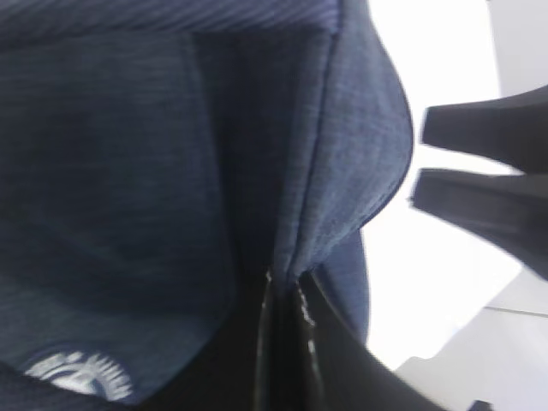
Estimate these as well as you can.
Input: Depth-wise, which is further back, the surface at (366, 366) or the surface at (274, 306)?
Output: surface at (274, 306)
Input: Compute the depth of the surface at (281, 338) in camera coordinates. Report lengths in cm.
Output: 9.9
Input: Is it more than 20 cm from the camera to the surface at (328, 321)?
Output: no
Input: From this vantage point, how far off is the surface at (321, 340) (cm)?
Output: 8.1
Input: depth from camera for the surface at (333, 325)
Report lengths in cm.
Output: 8.7
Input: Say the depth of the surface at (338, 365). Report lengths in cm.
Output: 7.3
